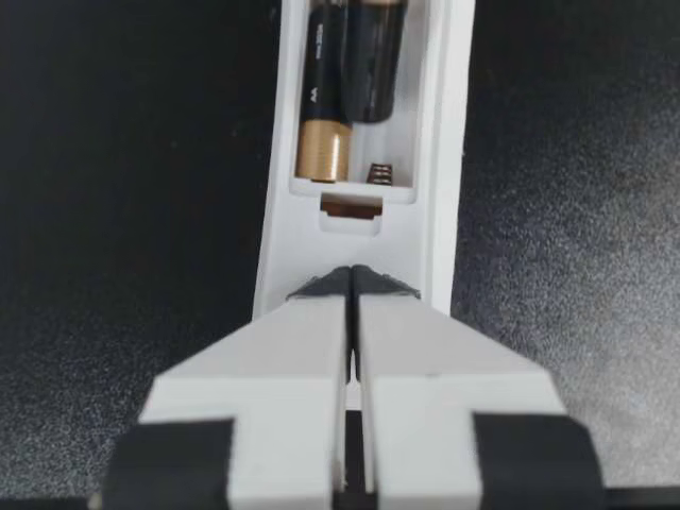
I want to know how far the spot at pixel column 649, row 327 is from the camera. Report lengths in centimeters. 20.6 cm.
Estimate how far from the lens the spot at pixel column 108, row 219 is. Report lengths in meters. 0.203 m.
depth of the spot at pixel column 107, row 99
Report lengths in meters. 0.205 m.
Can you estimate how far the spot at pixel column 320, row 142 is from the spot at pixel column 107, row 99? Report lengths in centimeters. 7.8 cm.
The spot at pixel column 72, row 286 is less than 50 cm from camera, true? Yes.
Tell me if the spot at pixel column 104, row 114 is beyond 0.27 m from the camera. No.
